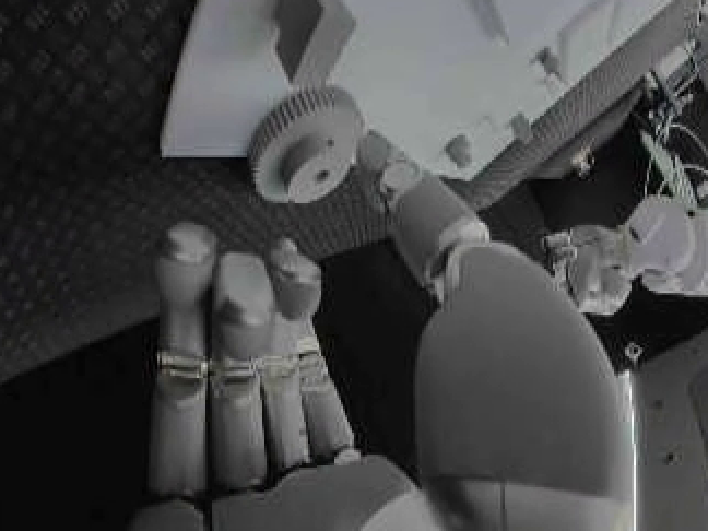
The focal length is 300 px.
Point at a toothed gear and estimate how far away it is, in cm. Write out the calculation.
Pixel: (307, 140)
Edges: (259, 193), (352, 100)
Apparent span = sqrt((352 - 259)**2 + (193 - 100)**2) = 132 px
Physical span ~ 5.6 cm
Distance from the camera = focal length * physical span / apparent span = 300 * 5.6 / 132 = 12.7 cm
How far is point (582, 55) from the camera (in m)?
0.193
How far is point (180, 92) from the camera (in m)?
0.081
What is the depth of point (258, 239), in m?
0.209
